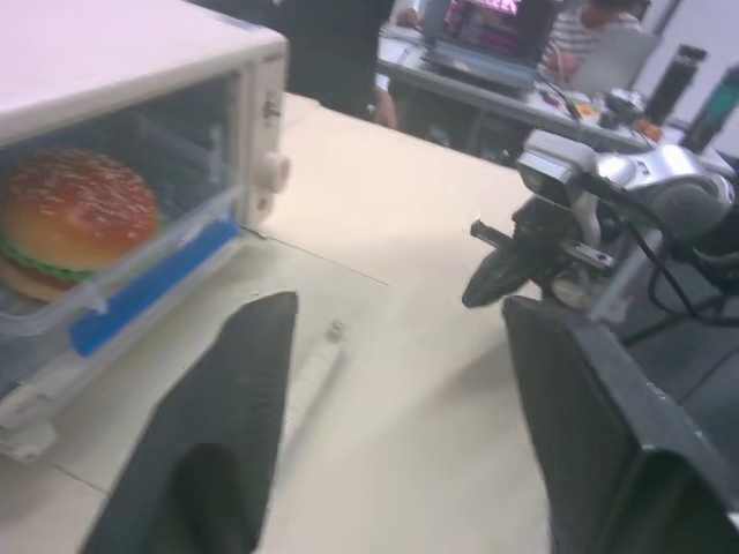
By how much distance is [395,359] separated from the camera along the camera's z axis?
33.6cm

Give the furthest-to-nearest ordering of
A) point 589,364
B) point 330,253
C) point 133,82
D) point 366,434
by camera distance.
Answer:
point 330,253, point 366,434, point 133,82, point 589,364

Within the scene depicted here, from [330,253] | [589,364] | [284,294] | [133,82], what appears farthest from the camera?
[330,253]

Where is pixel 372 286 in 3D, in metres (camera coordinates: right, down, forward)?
(0.002, 0.007, 0.394)

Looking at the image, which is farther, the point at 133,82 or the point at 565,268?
the point at 565,268

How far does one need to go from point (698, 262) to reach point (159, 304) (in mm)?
422

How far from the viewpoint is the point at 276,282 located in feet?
1.217

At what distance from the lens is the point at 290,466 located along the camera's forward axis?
0.256m

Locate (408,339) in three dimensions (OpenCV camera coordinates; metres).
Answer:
(0.030, 0.048, 0.354)

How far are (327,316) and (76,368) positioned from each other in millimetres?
172

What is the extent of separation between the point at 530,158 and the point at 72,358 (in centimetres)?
30.4

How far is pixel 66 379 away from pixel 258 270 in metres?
0.168

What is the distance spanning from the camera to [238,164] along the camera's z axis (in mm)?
360

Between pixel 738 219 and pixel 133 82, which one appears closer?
pixel 133 82

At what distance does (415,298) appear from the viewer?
39.1 centimetres

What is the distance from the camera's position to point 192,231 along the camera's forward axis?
320mm

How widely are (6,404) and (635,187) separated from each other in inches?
16.43

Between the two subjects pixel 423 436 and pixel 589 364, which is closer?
pixel 589 364

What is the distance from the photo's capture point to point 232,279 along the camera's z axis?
356 millimetres

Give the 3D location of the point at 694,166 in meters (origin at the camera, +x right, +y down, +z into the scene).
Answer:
(0.254, -0.088, 0.351)

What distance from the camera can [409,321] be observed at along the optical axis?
37.0cm

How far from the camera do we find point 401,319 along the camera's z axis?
370 millimetres

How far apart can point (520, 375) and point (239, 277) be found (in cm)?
29.9
